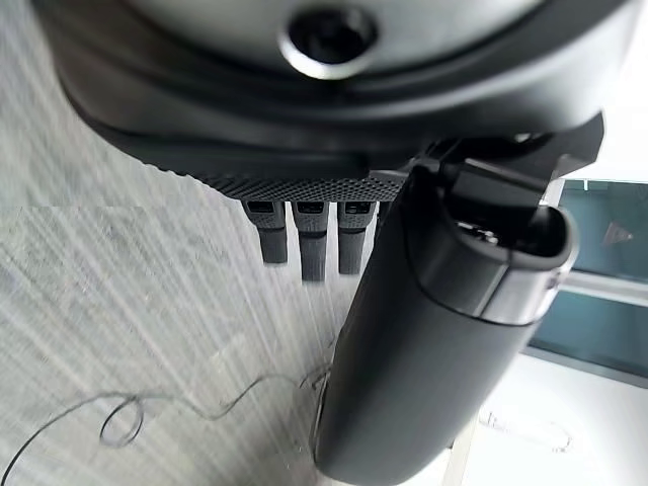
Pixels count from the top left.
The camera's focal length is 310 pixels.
pixel x=476, y=37 depth: 4.0 cm
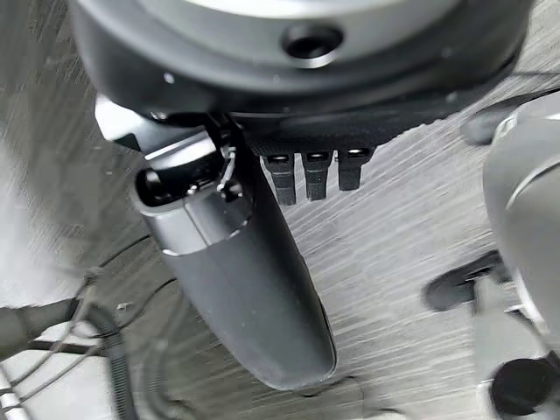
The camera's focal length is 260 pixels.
pixel x=419, y=117 depth: 6.4 cm
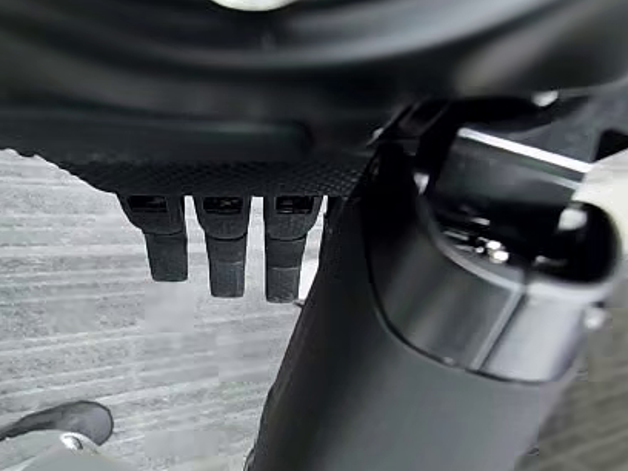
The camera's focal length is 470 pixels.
pixel x=345, y=193 depth: 10.2 cm
